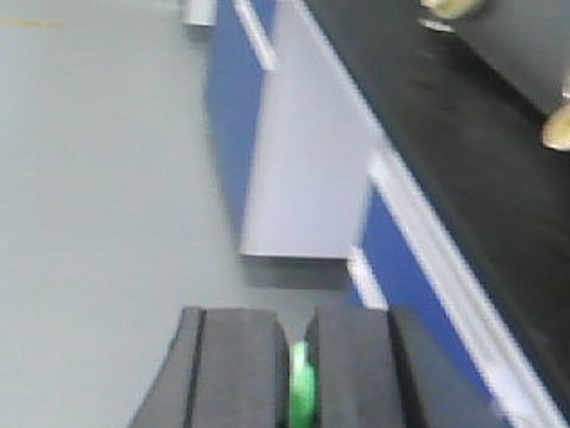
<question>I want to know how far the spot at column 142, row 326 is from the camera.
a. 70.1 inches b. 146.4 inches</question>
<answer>a</answer>
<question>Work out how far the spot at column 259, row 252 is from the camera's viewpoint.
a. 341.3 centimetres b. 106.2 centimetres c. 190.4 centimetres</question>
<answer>c</answer>
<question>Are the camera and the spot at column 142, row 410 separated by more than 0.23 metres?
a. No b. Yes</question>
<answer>a</answer>
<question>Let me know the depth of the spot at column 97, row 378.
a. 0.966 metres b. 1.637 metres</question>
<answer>b</answer>
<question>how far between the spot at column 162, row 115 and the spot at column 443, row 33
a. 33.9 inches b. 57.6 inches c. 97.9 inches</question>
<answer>b</answer>
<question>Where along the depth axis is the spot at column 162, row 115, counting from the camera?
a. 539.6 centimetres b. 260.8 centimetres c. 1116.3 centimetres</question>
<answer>b</answer>
